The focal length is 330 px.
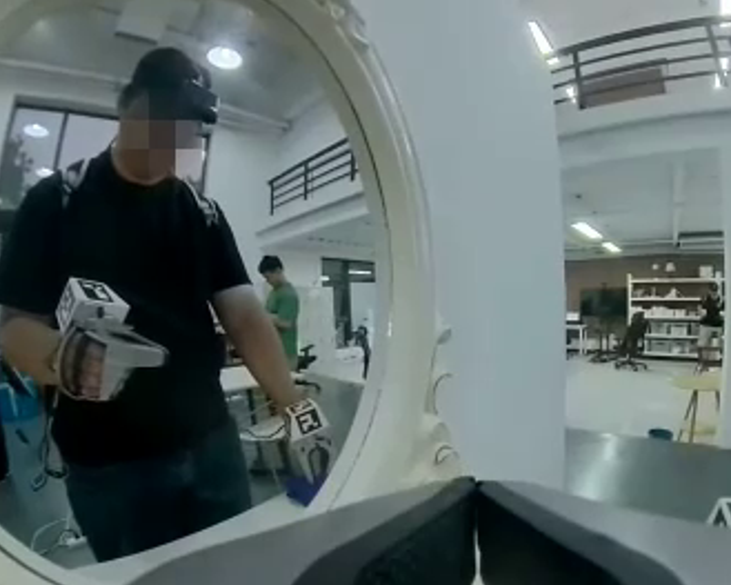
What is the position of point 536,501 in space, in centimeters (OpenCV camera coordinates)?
(4.5, 6.0, 7.5)

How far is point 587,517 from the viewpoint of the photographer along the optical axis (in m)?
0.061

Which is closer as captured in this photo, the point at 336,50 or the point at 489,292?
the point at 336,50

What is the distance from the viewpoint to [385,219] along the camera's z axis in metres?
0.419

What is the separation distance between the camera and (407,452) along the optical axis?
1.271 ft

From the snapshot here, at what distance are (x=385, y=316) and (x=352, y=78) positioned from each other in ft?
0.930

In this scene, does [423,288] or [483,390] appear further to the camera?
[483,390]

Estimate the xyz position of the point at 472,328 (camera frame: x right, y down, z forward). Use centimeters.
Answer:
(16.8, 5.7, 51.3)

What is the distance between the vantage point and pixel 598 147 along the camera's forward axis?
230.7cm

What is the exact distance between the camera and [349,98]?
1.240 ft

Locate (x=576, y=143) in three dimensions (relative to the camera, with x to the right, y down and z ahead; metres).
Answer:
(1.772, -1.375, 2.440)

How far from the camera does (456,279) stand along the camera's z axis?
486 millimetres

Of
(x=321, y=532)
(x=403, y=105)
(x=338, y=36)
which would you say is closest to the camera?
(x=321, y=532)

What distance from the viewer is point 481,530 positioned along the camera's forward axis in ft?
0.287

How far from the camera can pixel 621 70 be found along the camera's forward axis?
2.216 meters

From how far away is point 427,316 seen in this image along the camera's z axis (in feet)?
1.362

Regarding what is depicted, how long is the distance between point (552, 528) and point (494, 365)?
54.5cm

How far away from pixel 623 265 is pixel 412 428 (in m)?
6.235

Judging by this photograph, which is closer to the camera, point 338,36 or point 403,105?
point 338,36

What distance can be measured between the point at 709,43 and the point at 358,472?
3998 mm

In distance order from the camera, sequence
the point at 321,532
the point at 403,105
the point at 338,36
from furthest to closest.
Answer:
the point at 403,105 > the point at 338,36 > the point at 321,532

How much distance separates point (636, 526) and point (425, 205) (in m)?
0.402

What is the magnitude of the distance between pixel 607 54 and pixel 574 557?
13.113ft
